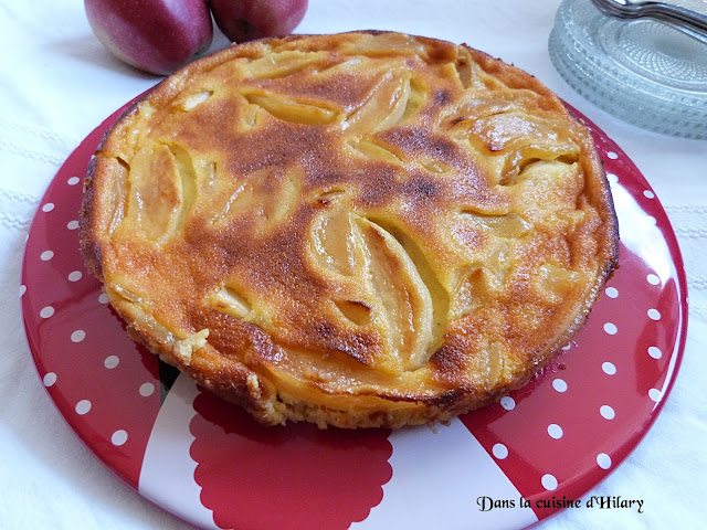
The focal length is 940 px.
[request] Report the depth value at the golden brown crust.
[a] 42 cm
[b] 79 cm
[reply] a
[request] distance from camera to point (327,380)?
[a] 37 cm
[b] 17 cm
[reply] a
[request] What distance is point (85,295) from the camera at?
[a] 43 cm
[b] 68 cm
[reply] a
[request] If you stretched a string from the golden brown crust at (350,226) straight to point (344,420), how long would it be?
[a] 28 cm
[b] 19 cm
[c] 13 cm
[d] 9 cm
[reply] d
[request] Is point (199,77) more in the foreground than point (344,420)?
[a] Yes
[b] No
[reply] b
